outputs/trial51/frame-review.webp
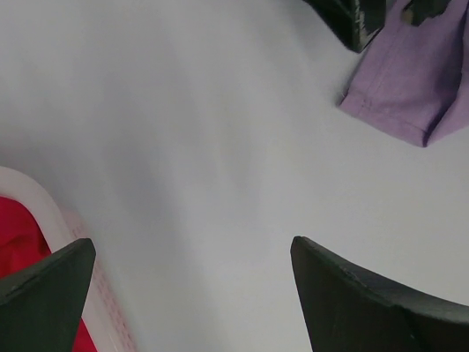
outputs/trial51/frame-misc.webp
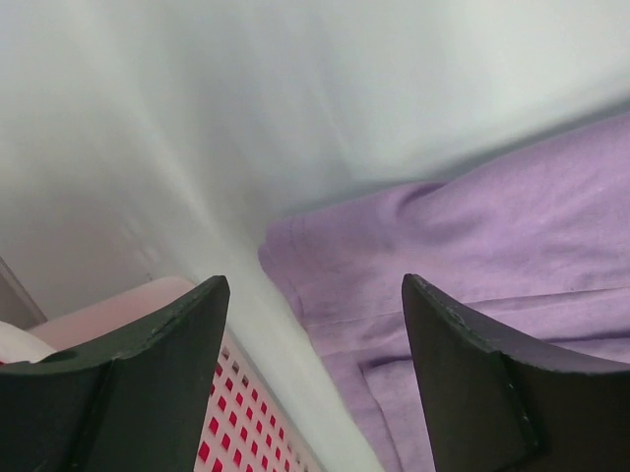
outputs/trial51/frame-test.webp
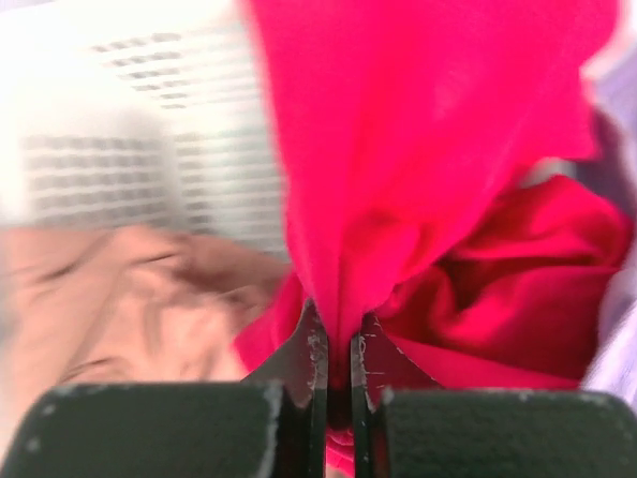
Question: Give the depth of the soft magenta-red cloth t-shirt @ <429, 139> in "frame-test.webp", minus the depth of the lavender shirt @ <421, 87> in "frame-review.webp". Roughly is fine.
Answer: -10 cm

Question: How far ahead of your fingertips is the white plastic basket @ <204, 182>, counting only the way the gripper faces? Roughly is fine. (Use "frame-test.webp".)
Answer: 14 cm

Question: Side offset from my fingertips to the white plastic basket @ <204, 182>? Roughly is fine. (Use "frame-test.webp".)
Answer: left: 9 cm

